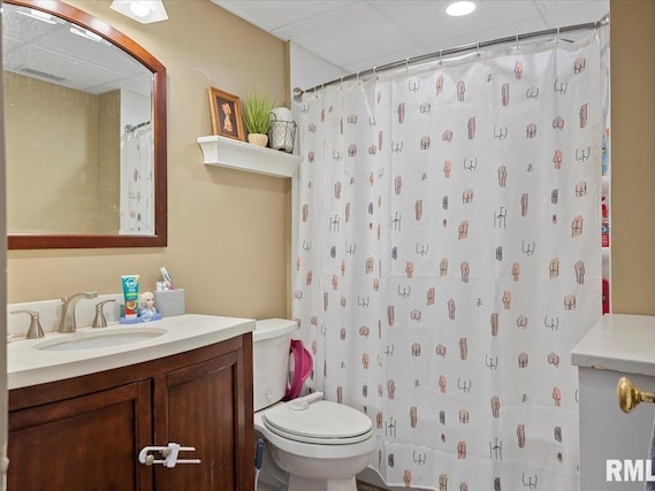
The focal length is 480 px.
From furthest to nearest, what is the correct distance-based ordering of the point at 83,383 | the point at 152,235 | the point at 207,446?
1. the point at 152,235
2. the point at 207,446
3. the point at 83,383

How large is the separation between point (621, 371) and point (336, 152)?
1.74 metres

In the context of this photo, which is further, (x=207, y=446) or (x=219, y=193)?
(x=219, y=193)

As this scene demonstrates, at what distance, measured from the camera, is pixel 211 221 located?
88.3 inches

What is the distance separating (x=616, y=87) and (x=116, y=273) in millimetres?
1933

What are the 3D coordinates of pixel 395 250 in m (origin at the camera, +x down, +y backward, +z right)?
(0.02, -2.24, 0.32)

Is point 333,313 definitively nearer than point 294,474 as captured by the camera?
No

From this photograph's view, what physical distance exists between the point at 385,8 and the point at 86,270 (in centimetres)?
173

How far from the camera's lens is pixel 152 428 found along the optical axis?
4.32 feet

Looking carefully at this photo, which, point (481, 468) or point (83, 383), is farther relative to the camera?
point (481, 468)

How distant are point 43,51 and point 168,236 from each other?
80 cm

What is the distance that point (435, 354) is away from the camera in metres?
2.14

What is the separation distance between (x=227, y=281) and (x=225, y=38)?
1178mm

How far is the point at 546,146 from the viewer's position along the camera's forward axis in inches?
73.8

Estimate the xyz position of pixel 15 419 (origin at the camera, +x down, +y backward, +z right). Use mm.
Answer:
(377, -1043, -677)

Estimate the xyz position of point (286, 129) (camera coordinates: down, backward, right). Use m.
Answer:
(-0.60, -2.48, -0.21)

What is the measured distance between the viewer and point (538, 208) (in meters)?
1.90

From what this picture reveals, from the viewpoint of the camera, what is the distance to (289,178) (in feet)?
8.89

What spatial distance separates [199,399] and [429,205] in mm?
1274

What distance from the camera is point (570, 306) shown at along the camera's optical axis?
1.82 metres

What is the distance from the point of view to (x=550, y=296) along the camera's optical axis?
6.12 ft

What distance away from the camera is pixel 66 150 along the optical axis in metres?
1.71

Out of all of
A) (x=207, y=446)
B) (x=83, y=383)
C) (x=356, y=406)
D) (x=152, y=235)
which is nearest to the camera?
(x=83, y=383)
